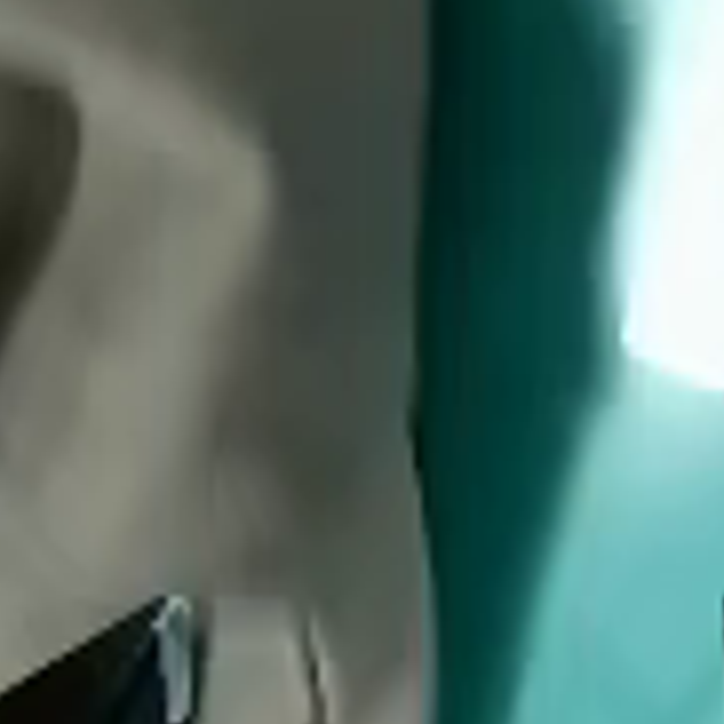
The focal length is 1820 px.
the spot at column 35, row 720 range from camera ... 5.4 inches
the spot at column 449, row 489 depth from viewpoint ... 10.5 inches
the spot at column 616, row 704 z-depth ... 10.1 inches
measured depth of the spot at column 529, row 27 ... 9.3 inches
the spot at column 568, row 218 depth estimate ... 9.5 inches
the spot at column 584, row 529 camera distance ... 10.0 inches
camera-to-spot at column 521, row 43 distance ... 9.4 inches
